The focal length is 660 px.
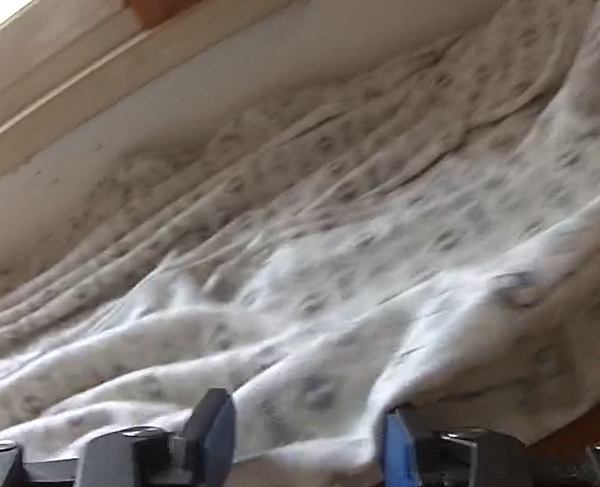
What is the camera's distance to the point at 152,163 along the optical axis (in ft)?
1.47

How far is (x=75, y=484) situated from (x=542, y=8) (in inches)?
13.89

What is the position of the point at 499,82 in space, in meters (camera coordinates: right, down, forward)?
(0.106, -0.085, 0.338)

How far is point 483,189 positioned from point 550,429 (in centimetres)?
13.8

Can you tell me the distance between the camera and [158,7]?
0.42m

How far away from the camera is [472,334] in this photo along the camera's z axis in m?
0.13

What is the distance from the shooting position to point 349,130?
0.38m

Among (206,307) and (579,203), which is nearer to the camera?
(579,203)

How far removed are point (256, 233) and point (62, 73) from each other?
31.3cm

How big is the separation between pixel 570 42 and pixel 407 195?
4.99 inches

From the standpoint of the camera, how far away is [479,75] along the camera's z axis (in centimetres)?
34.9

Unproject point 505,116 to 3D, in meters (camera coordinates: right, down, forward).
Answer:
(0.100, -0.062, 0.312)

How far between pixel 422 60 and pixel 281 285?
0.20 meters

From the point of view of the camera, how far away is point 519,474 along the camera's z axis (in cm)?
8.1

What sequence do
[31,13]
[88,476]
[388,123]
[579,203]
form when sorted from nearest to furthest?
[88,476] < [579,203] < [388,123] < [31,13]

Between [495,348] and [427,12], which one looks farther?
[427,12]

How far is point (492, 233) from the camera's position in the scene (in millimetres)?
241

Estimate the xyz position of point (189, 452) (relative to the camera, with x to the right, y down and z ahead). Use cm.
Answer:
(-1.6, 3.1, 9.4)

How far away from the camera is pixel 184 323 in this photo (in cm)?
26.6

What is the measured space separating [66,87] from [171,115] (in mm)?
79

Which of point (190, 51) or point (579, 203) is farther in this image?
point (190, 51)

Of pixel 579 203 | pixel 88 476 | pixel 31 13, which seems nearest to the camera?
pixel 88 476

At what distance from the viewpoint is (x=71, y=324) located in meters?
0.38
